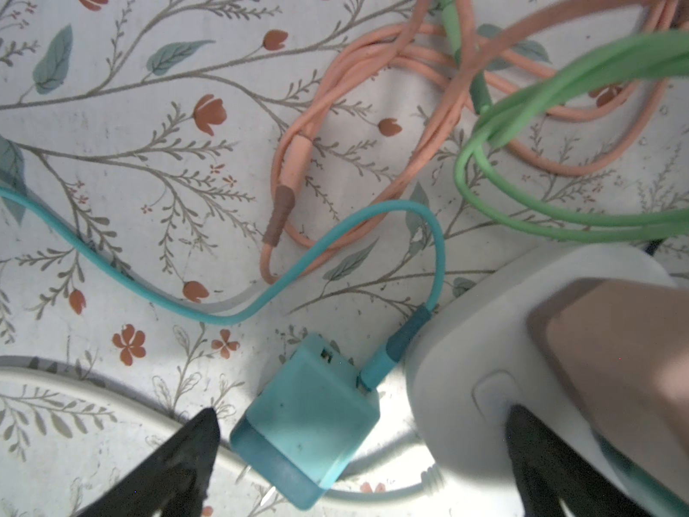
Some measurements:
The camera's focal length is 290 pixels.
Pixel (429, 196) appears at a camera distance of 12.5 cm.
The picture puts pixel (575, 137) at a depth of 11.7 cm.
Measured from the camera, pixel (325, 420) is 10.7 cm away.
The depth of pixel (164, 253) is 13.8 cm.
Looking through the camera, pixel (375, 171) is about 12.7 cm away.
